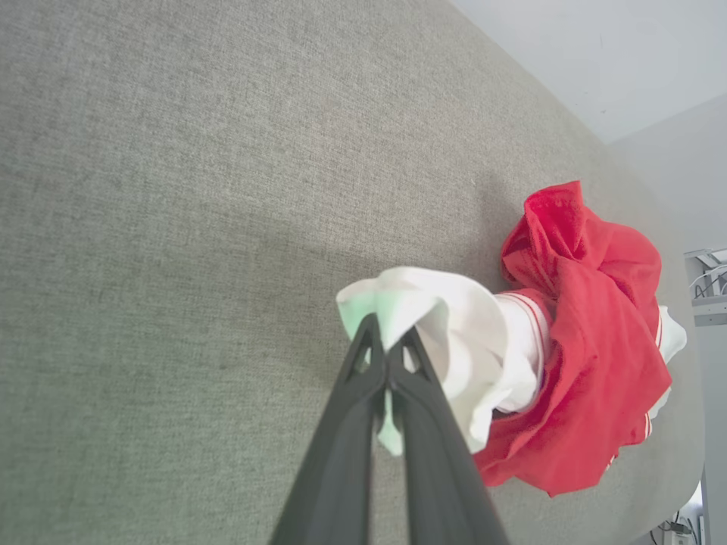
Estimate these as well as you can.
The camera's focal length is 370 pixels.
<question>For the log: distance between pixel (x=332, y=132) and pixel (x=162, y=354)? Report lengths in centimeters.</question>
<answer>The 3D distance between pixel (x=332, y=132) and pixel (x=162, y=354) comes to 13.1 cm.</answer>
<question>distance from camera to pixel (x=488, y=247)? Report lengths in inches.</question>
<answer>Looking through the camera, pixel (x=488, y=247) is about 9.7 in away.</answer>
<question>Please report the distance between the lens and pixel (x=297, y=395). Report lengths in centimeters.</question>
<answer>The distance between the lens and pixel (x=297, y=395) is 17.0 cm.</answer>
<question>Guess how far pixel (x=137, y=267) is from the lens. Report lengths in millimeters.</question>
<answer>From the lens, pixel (x=137, y=267) is about 143 mm away.</answer>
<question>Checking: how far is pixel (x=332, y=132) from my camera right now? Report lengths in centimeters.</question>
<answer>The range from the camera to pixel (x=332, y=132) is 19.7 cm.</answer>
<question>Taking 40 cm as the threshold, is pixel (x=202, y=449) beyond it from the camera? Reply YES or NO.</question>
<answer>NO</answer>
